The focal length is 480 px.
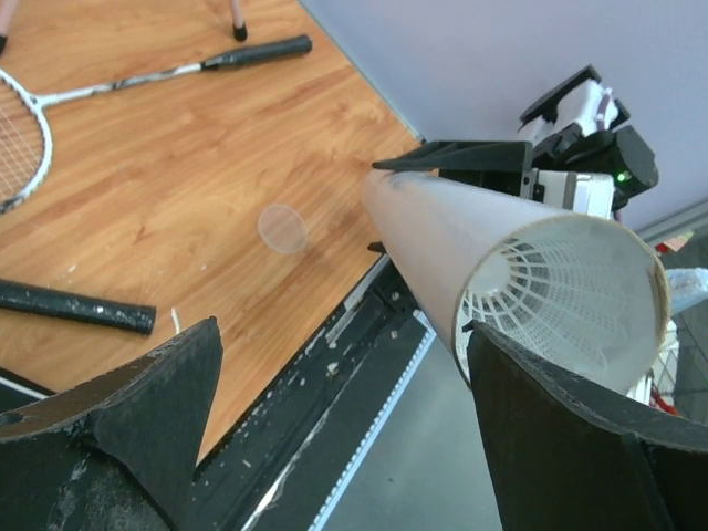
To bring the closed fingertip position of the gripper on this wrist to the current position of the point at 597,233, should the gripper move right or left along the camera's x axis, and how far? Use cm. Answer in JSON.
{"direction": "right", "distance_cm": 7.5}

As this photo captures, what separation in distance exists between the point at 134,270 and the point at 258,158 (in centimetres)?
22.8

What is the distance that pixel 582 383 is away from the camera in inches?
3.75

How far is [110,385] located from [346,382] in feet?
1.572

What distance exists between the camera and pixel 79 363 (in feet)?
1.343

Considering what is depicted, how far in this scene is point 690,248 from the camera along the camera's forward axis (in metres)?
3.879

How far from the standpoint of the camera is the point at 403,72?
878 millimetres

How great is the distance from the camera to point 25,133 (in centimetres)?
46.1

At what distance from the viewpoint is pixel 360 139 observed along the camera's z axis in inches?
29.71

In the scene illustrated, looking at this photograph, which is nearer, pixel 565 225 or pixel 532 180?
pixel 565 225

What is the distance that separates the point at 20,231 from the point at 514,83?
0.727 metres

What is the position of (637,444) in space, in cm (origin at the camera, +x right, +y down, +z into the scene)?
(3.8, 2.4, 6.3)

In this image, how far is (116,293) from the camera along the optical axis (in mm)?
452

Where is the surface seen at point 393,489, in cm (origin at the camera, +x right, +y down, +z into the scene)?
(4.4, 25.1, 53.1)

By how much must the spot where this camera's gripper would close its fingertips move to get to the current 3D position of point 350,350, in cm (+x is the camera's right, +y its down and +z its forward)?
(-0.2, 8.3, 42.8)

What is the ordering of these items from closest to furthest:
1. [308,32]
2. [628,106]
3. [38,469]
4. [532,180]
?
1. [38,469]
2. [532,180]
3. [628,106]
4. [308,32]

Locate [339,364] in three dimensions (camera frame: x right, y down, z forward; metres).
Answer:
(-0.018, 0.116, 0.561)

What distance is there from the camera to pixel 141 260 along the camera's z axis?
47.8cm

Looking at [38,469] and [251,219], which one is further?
[251,219]

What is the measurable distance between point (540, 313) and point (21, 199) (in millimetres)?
458

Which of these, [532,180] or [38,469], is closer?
[38,469]

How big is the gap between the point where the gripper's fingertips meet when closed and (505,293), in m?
0.091

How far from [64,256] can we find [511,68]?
701 mm

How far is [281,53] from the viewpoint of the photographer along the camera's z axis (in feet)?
2.320

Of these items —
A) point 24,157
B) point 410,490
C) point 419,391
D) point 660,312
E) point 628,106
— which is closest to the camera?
point 660,312

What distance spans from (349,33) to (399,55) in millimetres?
108

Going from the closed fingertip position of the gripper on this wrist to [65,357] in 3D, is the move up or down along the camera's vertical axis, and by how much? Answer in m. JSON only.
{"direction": "down", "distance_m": 0.061}
